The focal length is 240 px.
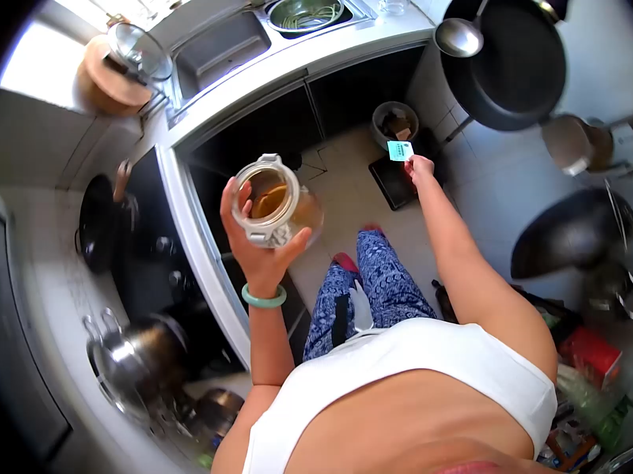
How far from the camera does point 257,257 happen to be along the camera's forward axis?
305 mm

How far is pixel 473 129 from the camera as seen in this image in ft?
2.38

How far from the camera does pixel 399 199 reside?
136.1 centimetres

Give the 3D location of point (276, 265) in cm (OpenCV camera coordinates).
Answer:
(-5.2, 3.6, 30.9)

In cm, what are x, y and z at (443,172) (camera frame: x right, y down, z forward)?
(61.4, -31.6, 103.8)

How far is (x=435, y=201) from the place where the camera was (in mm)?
473

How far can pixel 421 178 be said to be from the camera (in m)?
0.53

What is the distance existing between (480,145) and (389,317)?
2.359ft

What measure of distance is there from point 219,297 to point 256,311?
378mm

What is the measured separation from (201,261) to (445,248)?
2.030 feet

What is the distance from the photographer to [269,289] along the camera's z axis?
1.094 feet

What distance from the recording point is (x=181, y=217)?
636mm

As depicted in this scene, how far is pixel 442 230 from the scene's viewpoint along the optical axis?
1.403ft

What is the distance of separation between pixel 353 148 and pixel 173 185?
106.5cm

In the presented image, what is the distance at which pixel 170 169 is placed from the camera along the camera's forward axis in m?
0.65

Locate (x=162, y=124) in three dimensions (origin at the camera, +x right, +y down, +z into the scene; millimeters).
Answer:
(-549, -387, 661)
